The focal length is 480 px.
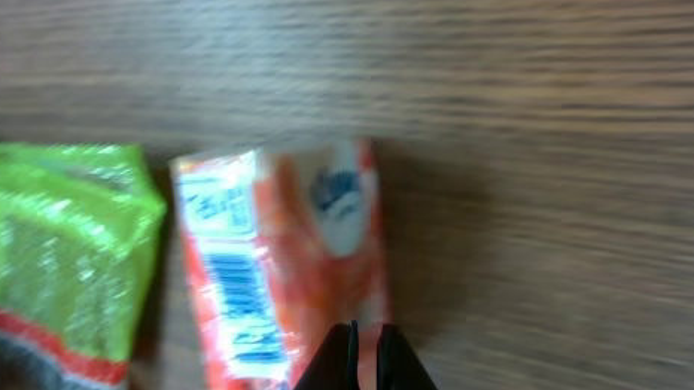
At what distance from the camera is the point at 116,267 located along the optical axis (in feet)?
0.55

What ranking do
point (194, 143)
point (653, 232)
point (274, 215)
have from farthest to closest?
point (194, 143), point (653, 232), point (274, 215)

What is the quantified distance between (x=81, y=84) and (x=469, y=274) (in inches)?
5.85

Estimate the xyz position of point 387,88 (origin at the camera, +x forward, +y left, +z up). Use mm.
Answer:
(128, -11, 29)

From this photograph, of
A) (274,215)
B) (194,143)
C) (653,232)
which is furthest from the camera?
(194,143)

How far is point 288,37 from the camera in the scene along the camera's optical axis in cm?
13.8

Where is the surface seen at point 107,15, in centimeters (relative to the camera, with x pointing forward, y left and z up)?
(16.4, 8.1, 6.1)

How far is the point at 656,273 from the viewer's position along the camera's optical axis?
10.9 centimetres

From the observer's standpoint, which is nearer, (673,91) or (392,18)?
(673,91)

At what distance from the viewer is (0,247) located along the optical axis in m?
0.19

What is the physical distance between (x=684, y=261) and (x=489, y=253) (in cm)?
4.3

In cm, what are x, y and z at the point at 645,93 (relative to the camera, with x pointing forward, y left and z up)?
(10.4, -6.7, 2.3)

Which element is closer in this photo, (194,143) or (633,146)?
(633,146)

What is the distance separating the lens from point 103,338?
0.17 m

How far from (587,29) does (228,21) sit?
0.327 ft

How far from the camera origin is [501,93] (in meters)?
0.12

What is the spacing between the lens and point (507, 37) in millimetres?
114

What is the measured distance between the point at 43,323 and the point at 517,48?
18.4 cm

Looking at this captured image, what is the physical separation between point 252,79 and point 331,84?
26 mm

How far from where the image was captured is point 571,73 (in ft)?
0.36

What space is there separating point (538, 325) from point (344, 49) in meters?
0.09

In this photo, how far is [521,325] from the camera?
0.12 metres

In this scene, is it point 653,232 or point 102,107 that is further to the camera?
point 102,107
